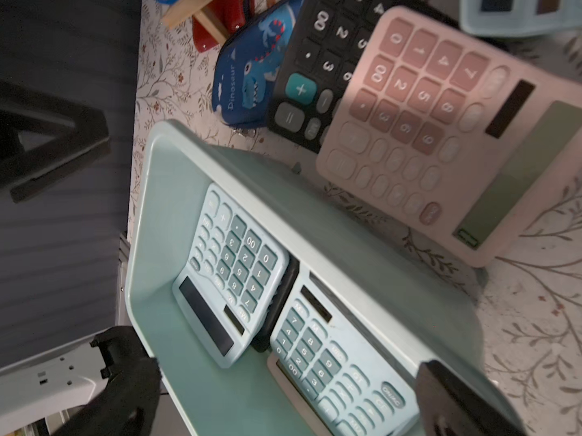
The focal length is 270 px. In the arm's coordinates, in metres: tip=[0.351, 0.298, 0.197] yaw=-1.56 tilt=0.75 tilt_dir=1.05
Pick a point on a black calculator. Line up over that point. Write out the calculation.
Black calculator: pixel (344, 6)
Where the gripper would land: (422, 264)
Error right in the image ~ -0.043 m
Error up in the image ~ 0.177 m
Image right, in the arm's axes = (cos(yaw), sin(yaw)) = (cos(-1.56), sin(-1.56)) = (0.011, -1.000)
Image up, in the arm's axes = (-sin(yaw), cos(yaw)) = (1.000, 0.011)
Move = error right * image right + error up * image up = -0.043 * (0.011, -1.000) + 0.177 * (1.000, 0.011) = (0.177, 0.045) m
New position = tip + move = (0.351, 0.298) + (0.177, 0.045) = (0.528, 0.343) m
Distance to move = sqrt(0.177**2 + 0.045**2) = 0.183 m
Lined up already (within 0.02 m)? 0.183 >= 0.02, so no
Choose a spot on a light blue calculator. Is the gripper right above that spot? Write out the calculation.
Light blue calculator: pixel (503, 7)
Where the gripper would land: (422, 264)
Error right in the image ~ 0.044 m
Error up in the image ~ 0.166 m
Image right, in the arm's axes = (cos(yaw), sin(yaw)) = (cos(-1.56), sin(-1.56)) = (0.011, -1.000)
Image up, in the arm's axes = (-sin(yaw), cos(yaw)) = (1.000, 0.011)
Move = error right * image right + error up * image up = 0.044 * (0.011, -1.000) + 0.166 * (1.000, 0.011) = (0.166, -0.042) m
New position = tip + move = (0.351, 0.298) + (0.166, -0.042) = (0.517, 0.256) m
Distance to move = sqrt(0.166**2 + (-0.042)**2) = 0.171 m
Lined up (within 0.02 m)? 0.171 >= 0.02, so no
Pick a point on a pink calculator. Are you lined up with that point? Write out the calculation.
Pink calculator: pixel (460, 139)
Where the gripper would land: (422, 264)
Error right in the image ~ 0.025 m
Error up in the image ~ 0.093 m
Image right, in the arm's axes = (cos(yaw), sin(yaw)) = (cos(-1.56), sin(-1.56)) = (0.011, -1.000)
Image up, in the arm's axes = (-sin(yaw), cos(yaw)) = (1.000, 0.011)
Move = error right * image right + error up * image up = 0.025 * (0.011, -1.000) + 0.093 * (1.000, 0.011) = (0.093, -0.024) m
New position = tip + move = (0.351, 0.298) + (0.093, -0.024) = (0.444, 0.274) m
Distance to move = sqrt(0.093**2 + (-0.024)**2) = 0.096 m
Lined up (within 0.02 m)? 0.096 >= 0.02, so no
